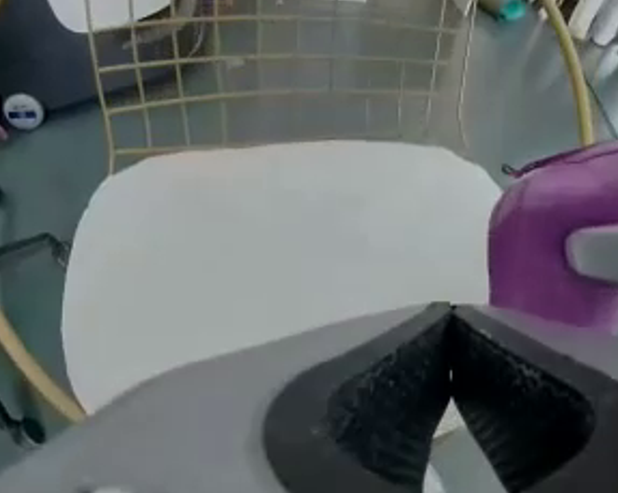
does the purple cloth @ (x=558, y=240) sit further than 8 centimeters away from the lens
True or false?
true
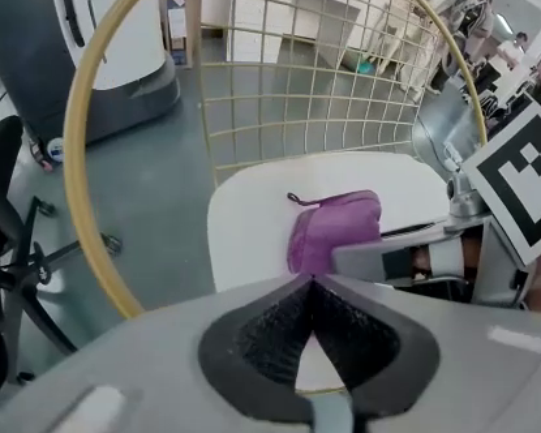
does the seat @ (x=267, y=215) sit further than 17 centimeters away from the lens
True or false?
true
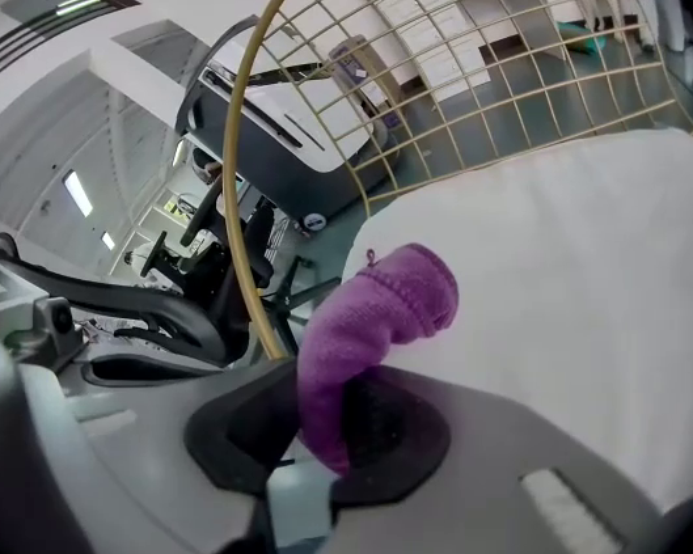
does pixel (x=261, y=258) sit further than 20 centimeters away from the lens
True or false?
true
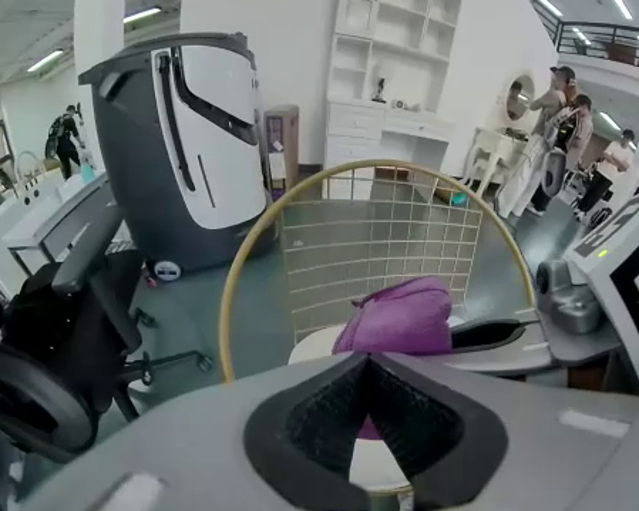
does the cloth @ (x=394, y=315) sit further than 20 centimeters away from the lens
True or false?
false
